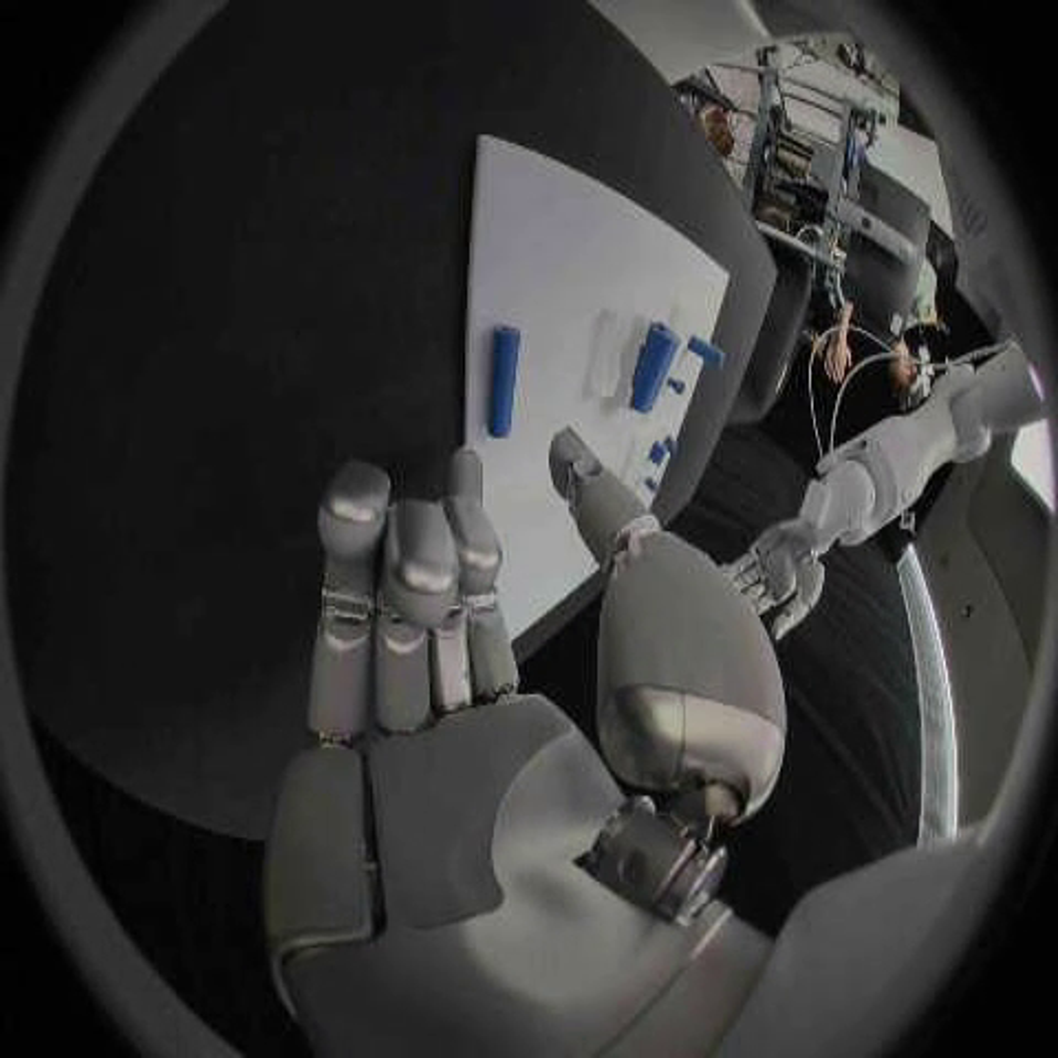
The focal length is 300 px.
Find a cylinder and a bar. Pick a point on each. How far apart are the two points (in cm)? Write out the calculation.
Cylinder: at (655, 364), depth ≈ 21.0 cm
Bar: at (501, 378), depth ≈ 14.6 cm
Difference across the image ≈ 12.5 cm
Depth difference = 21.0 − 14.6 = 6.4 cm
Total distance = √(difference across the image² + depth difference²) = √(12.5² + 6.4²) = 14.0 cm
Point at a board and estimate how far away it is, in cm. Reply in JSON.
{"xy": [552, 245], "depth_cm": 13.6}
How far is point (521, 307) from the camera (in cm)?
14.7
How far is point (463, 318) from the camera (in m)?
0.14
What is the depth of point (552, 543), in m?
0.32
